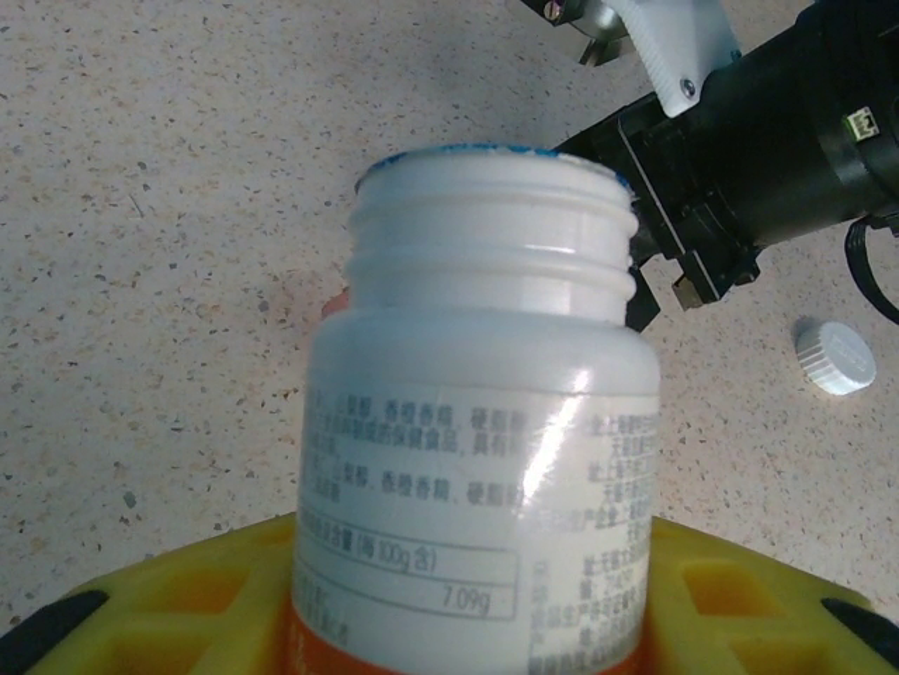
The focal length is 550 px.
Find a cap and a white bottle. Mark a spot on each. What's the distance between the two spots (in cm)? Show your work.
Cap: at (836, 355), depth ≈ 30.5 cm
White bottle: at (485, 422), depth ≈ 5.4 cm
Offset in the image plane ≈ 21.5 cm
Depth offset = 30.5 - 5.4 = 25.1 cm
Straight-line distance = √(offset in the image plane² + depth offset²) = √(21.5² + 25.1²) = 33.0 cm
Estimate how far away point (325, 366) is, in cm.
6.2
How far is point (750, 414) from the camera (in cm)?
28.4
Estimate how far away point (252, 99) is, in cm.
27.0
